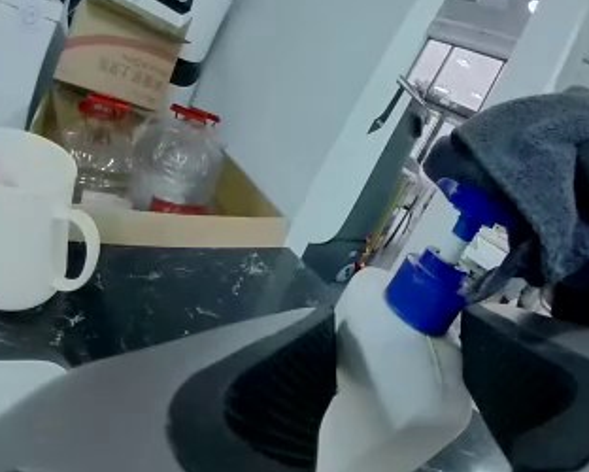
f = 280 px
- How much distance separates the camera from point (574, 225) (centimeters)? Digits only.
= 6.5
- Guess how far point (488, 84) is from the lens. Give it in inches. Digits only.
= 156.4
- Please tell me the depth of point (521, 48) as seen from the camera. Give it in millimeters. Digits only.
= 885
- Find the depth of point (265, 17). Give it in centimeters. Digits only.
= 90.9
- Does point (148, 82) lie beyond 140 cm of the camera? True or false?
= False
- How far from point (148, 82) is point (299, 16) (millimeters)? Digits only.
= 503
